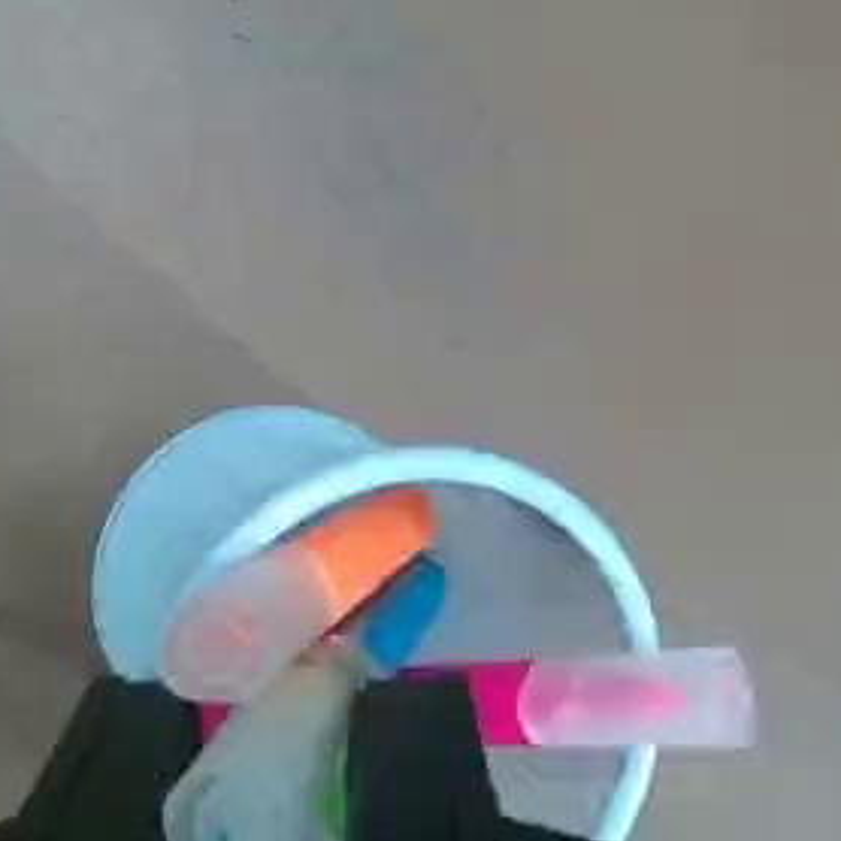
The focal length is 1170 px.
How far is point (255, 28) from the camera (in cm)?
25.8
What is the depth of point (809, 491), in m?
0.319
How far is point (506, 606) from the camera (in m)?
0.228
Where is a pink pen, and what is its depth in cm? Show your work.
Location: (667, 697)
Opposite edges: (579, 657), (579, 745)
Size in pixels = 745 - 657 = 88 px
Actual size ≈ 1.4 cm
Depth = focal length · actual size / size in pixels = 1170 · 1.4 / 88 = 18.6 cm
